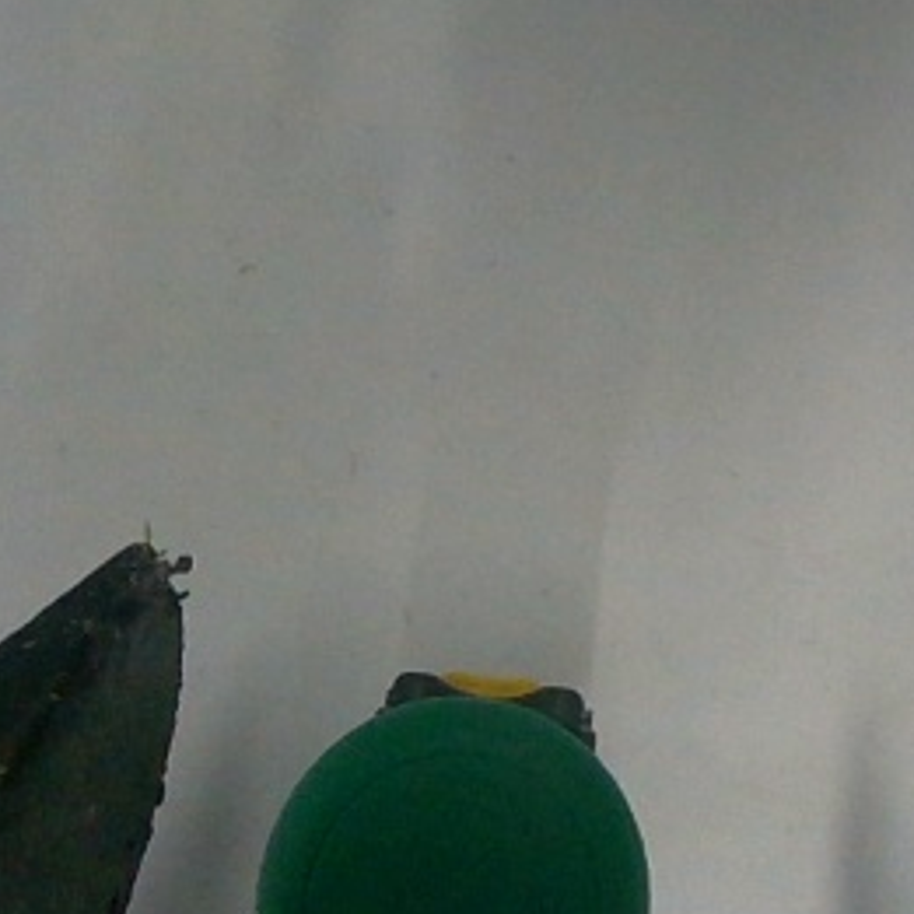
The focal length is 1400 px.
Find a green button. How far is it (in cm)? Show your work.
Pixel: (449, 873)
Edge pixels: (260, 894), (646, 894)
Size in pixels = 646 - 260 = 386 px
Physical size ≈ 3.5 cm
Distance from the camera = focal length × physical size / size in pixels = 1400 × 3.5 / 386 = 12.7 cm
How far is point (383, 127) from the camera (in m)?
0.235
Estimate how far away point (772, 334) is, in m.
0.231
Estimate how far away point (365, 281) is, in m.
0.228
